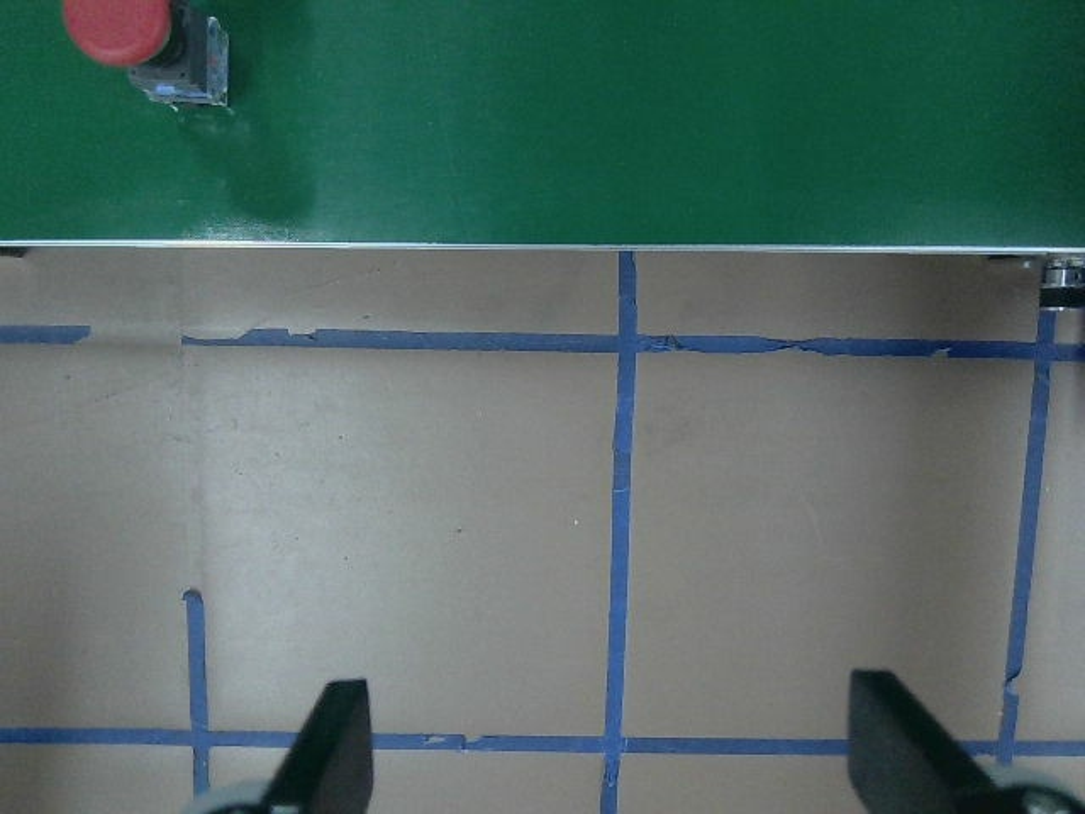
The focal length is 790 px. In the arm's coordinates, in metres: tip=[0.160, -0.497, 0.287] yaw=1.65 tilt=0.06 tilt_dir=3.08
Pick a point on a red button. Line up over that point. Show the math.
Red button: at (119, 33)
Spot straight below the gripper: (564, 483)
Error right in the picture ≈ -0.160 m
Error up in the picture ≈ 0.190 m
Picture right, in the arm's axes = (cos(yaw), sin(yaw)) = (cos(1.65), sin(1.65)) = (-0.079, 0.997)
Picture up, in the arm's axes = (-sin(yaw), cos(yaw)) = (-0.997, -0.079)
Move = error right · picture right + error up · picture up = -0.160 · (-0.079, 0.997) + 0.190 · (-0.997, -0.079) = (-0.177, -0.175) m
Target = tip + move = (0.160, -0.497) + (-0.177, -0.175) = (-0.017, -0.672) m
Distance to move = √((-0.177)² + (-0.175)²) = 0.249 m
Lined up already (within 0.02 m)? 0.249 ≥ 0.02, so no
